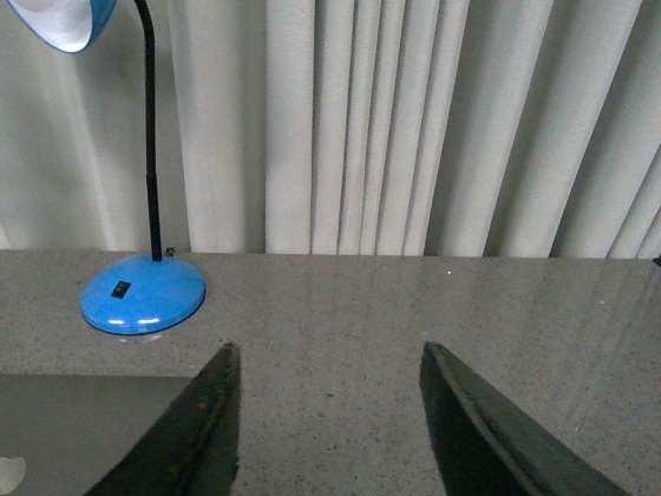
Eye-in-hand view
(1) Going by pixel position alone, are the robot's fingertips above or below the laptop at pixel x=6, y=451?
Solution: above
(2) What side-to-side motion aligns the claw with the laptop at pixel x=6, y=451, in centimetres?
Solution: 22.1 centimetres to the left
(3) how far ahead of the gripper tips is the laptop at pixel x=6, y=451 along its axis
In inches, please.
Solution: approx. 6.1 inches
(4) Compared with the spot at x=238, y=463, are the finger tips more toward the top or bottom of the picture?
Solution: top
